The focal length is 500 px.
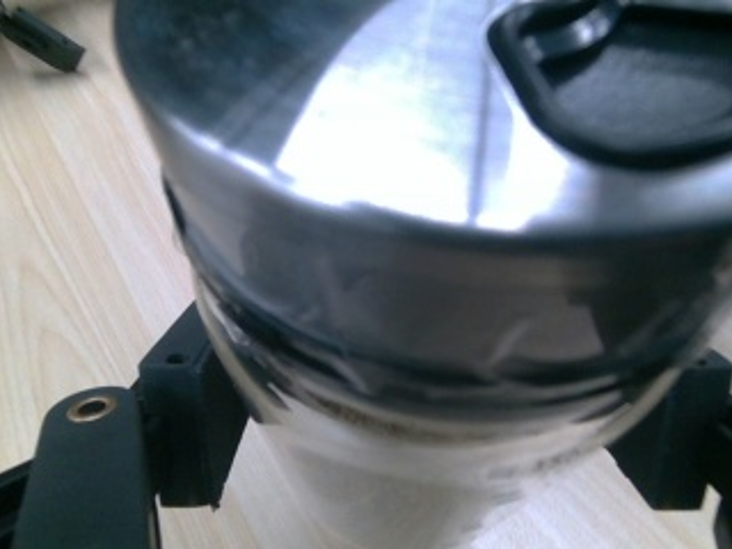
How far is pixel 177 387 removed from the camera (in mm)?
71

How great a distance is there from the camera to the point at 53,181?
26.3 centimetres

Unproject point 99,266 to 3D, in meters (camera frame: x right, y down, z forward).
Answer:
(-0.123, -0.004, 0.229)

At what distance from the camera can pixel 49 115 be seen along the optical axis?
0.972 feet

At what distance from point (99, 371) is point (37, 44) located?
0.225 meters

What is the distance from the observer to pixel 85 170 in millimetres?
268

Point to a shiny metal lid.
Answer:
[476, 108]

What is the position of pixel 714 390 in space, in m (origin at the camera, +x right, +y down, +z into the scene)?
(0.050, 0.017, 0.071)

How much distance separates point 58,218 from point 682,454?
0.272 m

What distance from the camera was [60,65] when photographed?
31.2cm

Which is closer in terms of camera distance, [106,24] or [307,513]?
[307,513]

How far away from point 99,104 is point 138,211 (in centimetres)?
10.3

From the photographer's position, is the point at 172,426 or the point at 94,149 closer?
the point at 172,426

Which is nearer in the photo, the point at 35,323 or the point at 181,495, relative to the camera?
the point at 181,495

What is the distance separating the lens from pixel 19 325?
21.0 cm

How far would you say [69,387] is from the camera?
193mm

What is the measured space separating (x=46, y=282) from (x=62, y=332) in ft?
0.103

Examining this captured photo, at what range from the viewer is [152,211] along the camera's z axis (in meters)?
0.249
